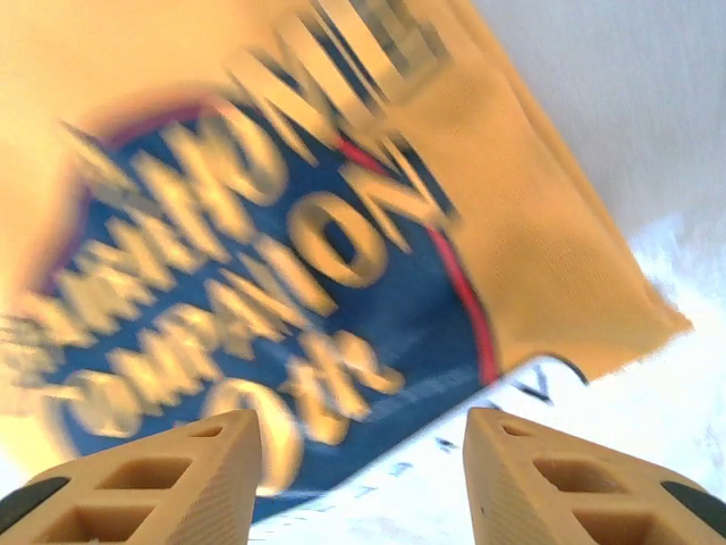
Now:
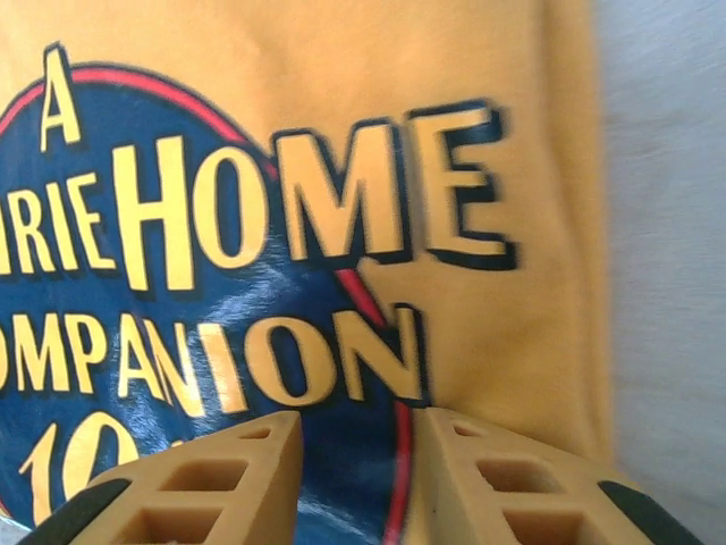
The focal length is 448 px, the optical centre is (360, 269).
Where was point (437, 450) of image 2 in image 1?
on the gripper
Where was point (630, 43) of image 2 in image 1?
out of view
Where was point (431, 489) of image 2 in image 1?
on the gripper
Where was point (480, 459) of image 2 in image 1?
on the gripper
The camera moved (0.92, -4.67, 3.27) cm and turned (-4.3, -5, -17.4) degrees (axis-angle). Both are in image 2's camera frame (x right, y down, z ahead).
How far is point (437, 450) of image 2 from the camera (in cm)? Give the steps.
In image 1: it moves with the camera, so can't triangulate
Depth ≈ 7.8 cm
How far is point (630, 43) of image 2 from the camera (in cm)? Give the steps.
In image 1: out of view, so can't triangulate
Depth ≈ 7.2 cm
